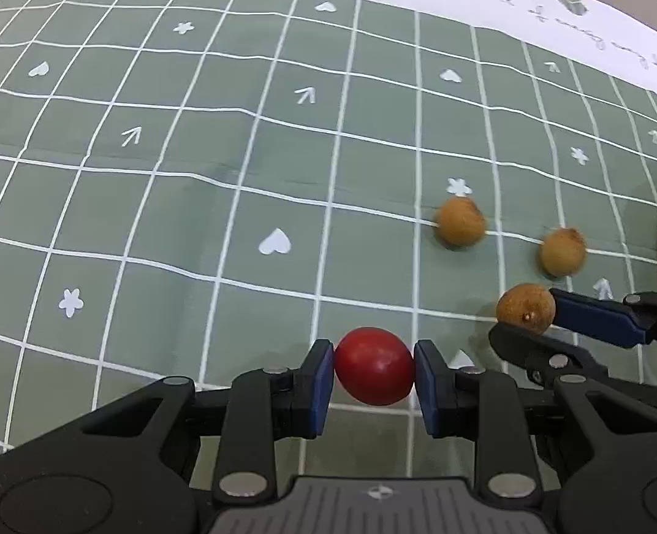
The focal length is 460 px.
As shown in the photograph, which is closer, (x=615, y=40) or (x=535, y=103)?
(x=535, y=103)

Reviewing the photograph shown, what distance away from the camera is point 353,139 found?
0.253 m

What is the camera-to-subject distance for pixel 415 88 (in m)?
0.277

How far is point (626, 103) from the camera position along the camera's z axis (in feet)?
1.037

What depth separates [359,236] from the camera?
0.229 m

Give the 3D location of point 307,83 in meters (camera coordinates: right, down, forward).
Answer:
(-0.015, -0.113, 0.267)

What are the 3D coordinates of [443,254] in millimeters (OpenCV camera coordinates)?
(59, -6, 231)

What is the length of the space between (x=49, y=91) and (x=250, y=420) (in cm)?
26.8

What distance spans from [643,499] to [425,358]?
81mm

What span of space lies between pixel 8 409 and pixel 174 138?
0.167 m

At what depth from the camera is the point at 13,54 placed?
250mm

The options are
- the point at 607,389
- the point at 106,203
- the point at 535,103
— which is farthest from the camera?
the point at 535,103

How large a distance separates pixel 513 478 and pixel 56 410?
0.192 m

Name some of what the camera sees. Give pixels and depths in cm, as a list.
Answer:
- green grid tablecloth (161, 200): 22.1 cm
- red cherry tomato (375, 365): 13.8 cm

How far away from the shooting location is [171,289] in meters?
0.204

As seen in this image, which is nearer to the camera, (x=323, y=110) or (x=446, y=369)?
(x=446, y=369)

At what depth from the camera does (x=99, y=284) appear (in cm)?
19.9

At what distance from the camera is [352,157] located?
0.813ft
